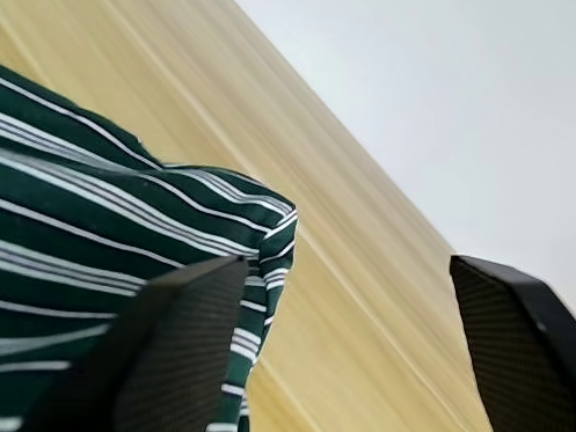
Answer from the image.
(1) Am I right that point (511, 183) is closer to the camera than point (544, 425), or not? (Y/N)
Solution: N
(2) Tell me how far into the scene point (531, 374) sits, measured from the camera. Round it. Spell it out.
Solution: six centimetres
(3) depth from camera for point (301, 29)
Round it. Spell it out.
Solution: fifty-four centimetres
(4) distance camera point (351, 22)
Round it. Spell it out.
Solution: fifty-one centimetres
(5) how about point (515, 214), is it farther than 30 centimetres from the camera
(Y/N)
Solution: Y
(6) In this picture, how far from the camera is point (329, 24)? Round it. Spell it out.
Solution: fifty-two centimetres
